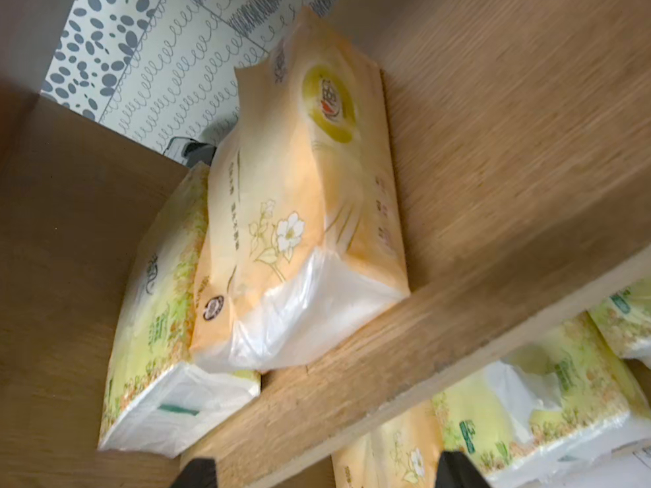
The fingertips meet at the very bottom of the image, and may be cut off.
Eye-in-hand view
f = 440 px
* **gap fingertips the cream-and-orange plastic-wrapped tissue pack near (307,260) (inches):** 2
